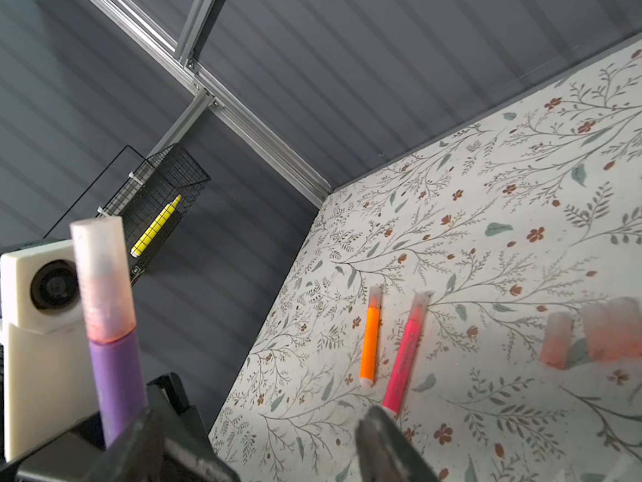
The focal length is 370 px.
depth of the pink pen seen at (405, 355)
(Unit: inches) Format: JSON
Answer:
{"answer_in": 16.4}
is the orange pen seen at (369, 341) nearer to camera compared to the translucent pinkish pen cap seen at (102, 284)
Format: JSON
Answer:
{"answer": false}
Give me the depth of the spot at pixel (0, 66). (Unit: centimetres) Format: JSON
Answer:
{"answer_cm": 58.3}
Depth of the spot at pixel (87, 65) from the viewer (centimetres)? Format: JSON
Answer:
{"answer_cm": 67.8}
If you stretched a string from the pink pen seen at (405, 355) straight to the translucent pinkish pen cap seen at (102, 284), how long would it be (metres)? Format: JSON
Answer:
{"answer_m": 0.362}
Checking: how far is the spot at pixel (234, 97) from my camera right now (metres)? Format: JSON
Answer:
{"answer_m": 0.834}
